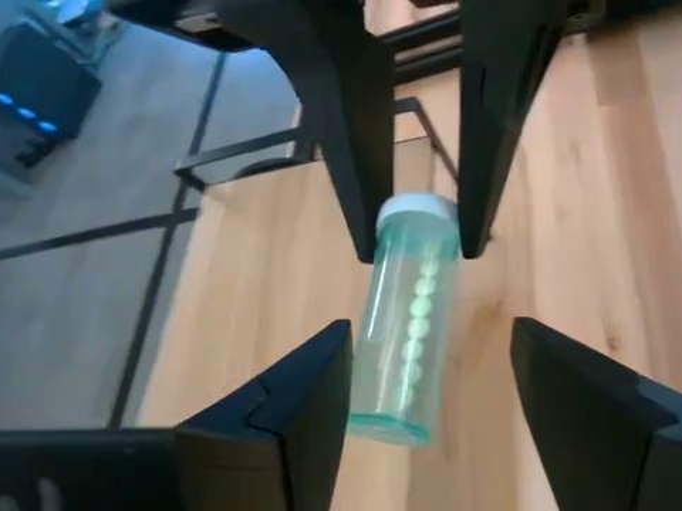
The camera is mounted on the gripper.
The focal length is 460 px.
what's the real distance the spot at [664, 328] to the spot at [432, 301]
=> roughly 28 centimeters
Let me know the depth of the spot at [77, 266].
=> roughly 231 centimeters
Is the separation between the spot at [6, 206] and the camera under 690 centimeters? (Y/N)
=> Y
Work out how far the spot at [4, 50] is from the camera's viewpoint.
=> roughly 264 centimeters
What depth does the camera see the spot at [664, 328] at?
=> roughly 30 centimeters
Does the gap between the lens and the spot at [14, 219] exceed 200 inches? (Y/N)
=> N
